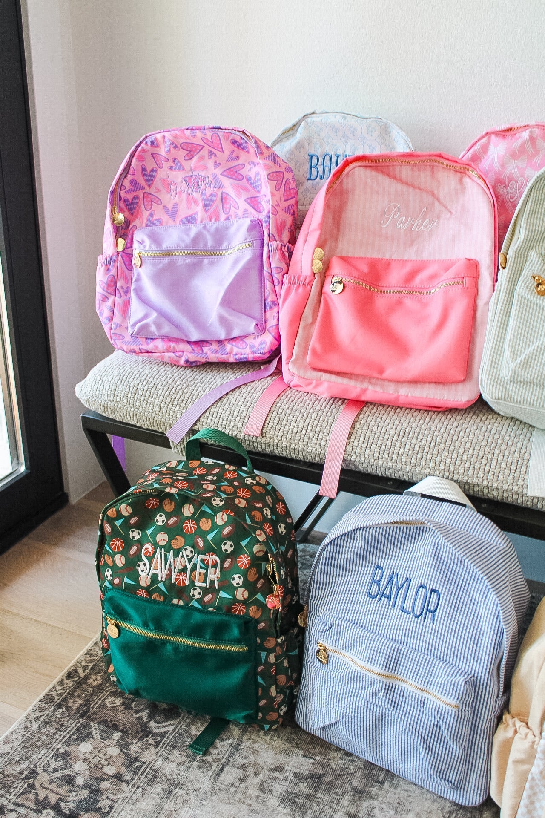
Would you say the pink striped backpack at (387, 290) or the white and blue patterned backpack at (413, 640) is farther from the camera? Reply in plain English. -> The pink striped backpack is more distant.
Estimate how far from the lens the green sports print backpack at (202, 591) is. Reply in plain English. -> The green sports print backpack at (202, 591) sits about 4.1 ft away.
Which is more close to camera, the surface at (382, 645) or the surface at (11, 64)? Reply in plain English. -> The surface at (382, 645).
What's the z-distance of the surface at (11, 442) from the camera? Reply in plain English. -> Maybe 5.9 ft.
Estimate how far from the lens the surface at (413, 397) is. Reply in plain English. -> 4.3 ft.
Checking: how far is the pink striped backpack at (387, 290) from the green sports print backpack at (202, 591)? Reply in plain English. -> My estimate is 1.7 ft.
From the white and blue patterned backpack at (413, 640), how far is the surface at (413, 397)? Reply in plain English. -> Estimated: 1.1 ft.
